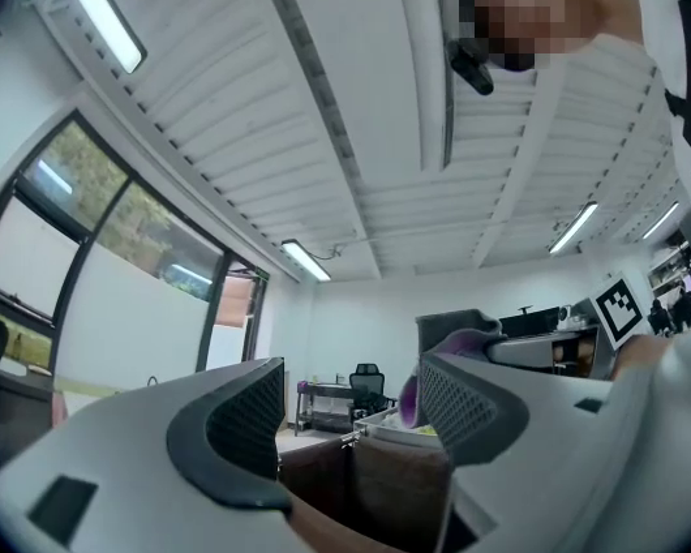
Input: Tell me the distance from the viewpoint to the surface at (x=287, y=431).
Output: Maybe 301 cm.
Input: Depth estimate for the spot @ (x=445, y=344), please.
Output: About 17 cm.
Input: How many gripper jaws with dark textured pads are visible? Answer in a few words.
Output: Two jaws
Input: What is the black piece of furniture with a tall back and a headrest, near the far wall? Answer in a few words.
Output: An office chair
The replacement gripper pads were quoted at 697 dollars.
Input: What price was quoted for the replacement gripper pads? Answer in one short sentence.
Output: The replacement gripper pads were quoted at 697 dollars.
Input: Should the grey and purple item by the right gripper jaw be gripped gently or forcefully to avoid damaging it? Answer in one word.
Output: Gently
